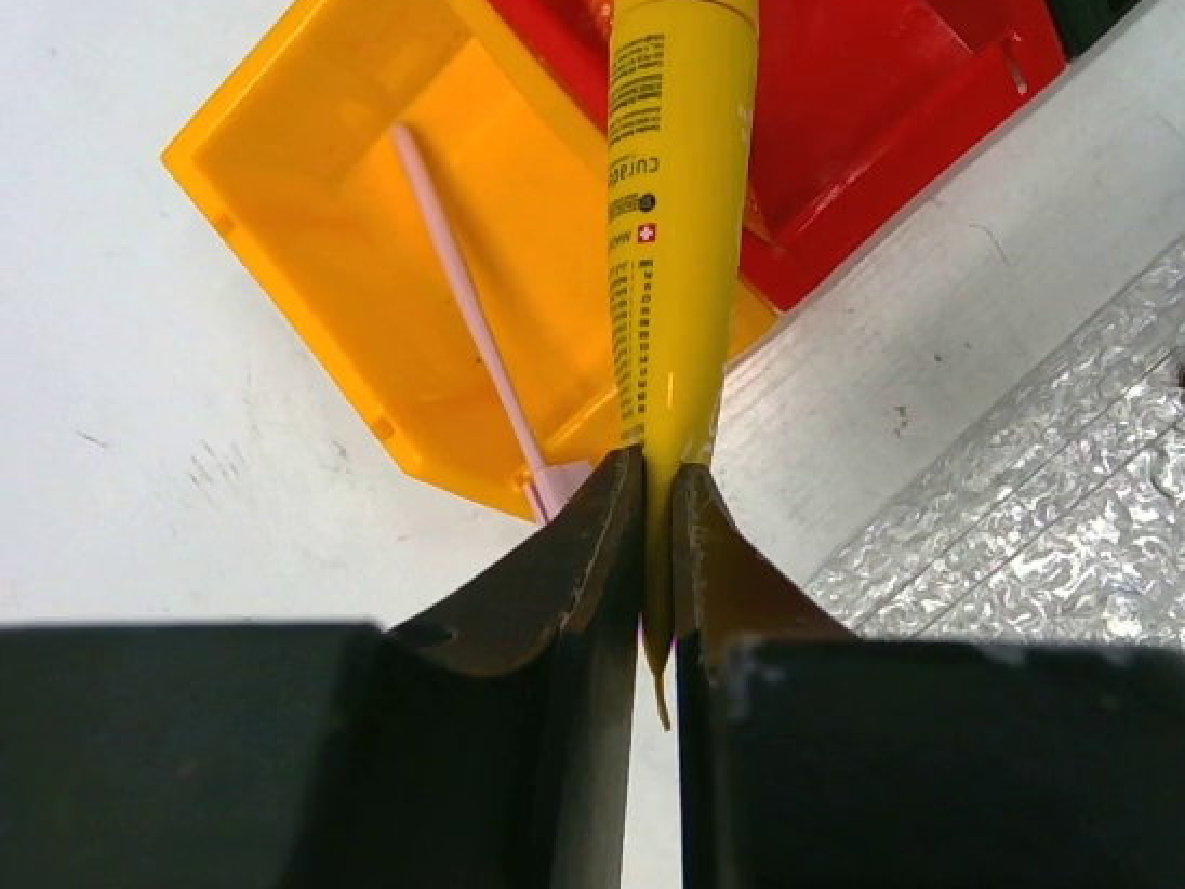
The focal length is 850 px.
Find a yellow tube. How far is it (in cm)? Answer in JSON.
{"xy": [675, 176], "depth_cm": 14.9}
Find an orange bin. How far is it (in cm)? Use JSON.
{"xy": [325, 133], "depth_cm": 31.4}
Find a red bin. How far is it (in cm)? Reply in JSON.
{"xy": [909, 3], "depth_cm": 30.0}
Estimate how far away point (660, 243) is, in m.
0.147
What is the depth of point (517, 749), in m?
0.050
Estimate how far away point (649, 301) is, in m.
0.146
